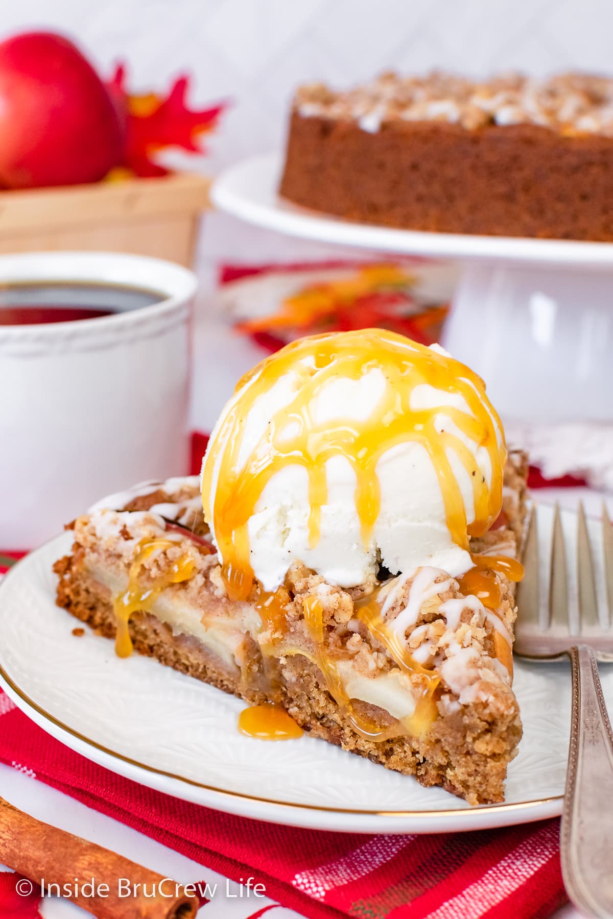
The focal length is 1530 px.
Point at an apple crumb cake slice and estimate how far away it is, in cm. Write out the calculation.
Location: (319, 635)
Edge pixels: (58, 561), (514, 698)
Size in pixels = √((514 − 58)² + (698 − 561)²) = 476 px
True size ≈ 9.6 cm
Depth = focal length × true size / size in pixels = 1530 × 9.6 / 476 = 30.9 cm
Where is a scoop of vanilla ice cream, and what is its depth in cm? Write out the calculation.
Location: (340, 520)
Edge pixels: (210, 482), (489, 482)
Size in pixels = 489 − 210 = 279 px
True size ≈ 5.7 cm
Depth = focal length × true size / size in pixels = 1530 × 5.7 / 279 = 31.3 cm
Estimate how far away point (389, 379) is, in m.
0.313
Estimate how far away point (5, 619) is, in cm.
32.7
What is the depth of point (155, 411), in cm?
39.3
